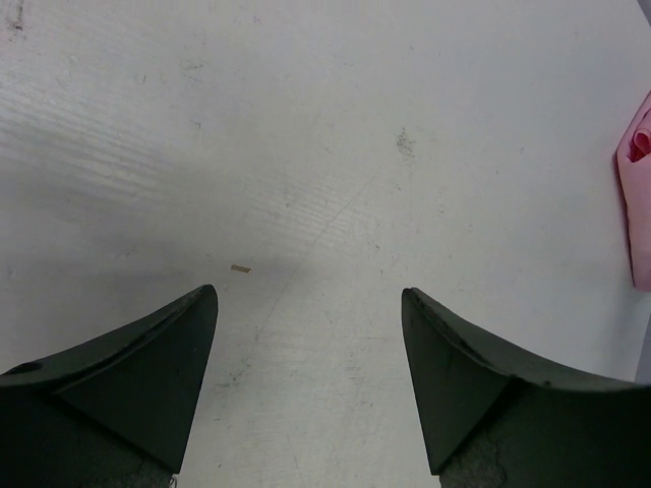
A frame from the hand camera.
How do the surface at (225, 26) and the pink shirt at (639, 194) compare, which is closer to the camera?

surface at (225, 26)

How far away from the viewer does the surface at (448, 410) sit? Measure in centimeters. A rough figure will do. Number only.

9

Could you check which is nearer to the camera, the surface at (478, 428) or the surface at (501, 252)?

surface at (478, 428)

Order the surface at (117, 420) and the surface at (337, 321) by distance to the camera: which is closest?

surface at (117, 420)

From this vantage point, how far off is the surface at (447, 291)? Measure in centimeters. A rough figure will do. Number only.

30

